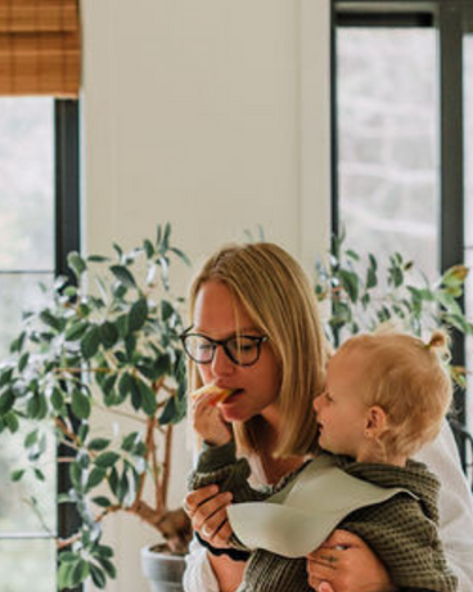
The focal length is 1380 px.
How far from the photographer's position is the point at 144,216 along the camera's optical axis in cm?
325

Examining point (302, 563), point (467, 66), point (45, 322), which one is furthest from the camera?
point (467, 66)

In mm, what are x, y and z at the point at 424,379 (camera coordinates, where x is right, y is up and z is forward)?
(253, -111, 1849)

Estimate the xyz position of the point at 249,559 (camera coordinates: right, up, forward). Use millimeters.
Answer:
(18, -366, 1910)

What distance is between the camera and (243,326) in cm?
194

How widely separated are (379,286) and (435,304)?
0.17m

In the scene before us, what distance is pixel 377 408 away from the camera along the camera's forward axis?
1844 mm

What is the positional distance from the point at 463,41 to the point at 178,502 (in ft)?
4.30

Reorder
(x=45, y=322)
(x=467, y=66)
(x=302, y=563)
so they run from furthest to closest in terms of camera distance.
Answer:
(x=467, y=66) > (x=45, y=322) > (x=302, y=563)

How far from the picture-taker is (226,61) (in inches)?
129

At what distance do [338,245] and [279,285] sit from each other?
111 cm

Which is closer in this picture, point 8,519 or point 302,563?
point 302,563

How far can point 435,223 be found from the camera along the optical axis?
347cm

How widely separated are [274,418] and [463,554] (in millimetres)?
334

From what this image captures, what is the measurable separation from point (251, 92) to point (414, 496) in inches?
63.5

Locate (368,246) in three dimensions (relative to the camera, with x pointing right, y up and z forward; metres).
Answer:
(0.33, 0.12, 3.49)

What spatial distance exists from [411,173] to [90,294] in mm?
884

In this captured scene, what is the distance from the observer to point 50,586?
3.35 metres

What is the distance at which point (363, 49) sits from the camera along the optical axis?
3.45 m

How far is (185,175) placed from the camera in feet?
10.7

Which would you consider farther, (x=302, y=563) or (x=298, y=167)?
(x=298, y=167)

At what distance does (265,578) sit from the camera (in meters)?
1.82
